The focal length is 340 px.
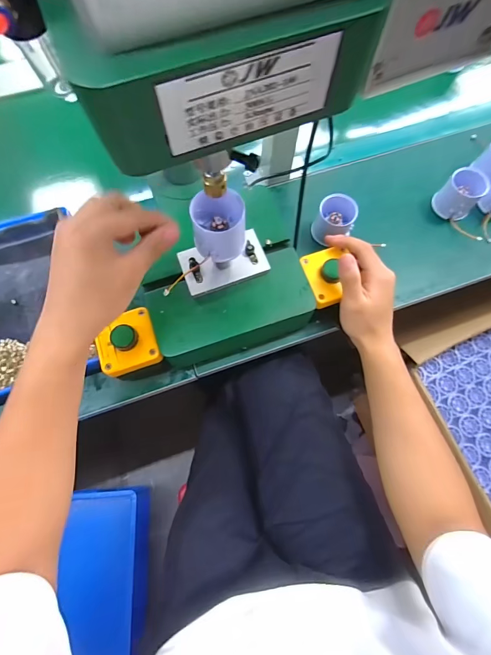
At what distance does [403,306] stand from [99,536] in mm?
920

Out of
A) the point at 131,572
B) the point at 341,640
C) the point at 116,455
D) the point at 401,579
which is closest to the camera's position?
the point at 341,640

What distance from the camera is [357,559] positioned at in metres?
0.420

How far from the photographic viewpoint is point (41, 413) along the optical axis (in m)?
0.271

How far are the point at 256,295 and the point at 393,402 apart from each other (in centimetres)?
21.2

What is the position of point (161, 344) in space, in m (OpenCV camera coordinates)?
(-0.096, 0.019, 0.386)

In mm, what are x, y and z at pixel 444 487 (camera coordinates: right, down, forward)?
(227, 182, 385)

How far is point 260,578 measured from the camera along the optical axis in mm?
444

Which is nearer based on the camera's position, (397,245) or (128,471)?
(397,245)

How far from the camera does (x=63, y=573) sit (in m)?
0.816

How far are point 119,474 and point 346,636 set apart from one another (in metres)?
0.833

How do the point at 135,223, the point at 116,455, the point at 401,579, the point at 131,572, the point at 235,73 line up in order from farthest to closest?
the point at 116,455, the point at 131,572, the point at 401,579, the point at 135,223, the point at 235,73

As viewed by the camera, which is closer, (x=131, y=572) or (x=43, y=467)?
(x=43, y=467)

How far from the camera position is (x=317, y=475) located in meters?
0.456

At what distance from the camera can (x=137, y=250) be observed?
11.13 inches

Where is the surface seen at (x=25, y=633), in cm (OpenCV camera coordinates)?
(-17.0, 23.6, 26.0)

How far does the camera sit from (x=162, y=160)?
0.159 meters

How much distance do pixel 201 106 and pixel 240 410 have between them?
44.0 centimetres

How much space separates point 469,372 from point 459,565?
2.269ft

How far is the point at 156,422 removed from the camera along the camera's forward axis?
3.507 feet

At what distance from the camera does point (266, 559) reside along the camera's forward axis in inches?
17.82

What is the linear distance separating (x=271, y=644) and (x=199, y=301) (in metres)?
0.397

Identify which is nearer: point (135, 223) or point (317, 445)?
point (135, 223)
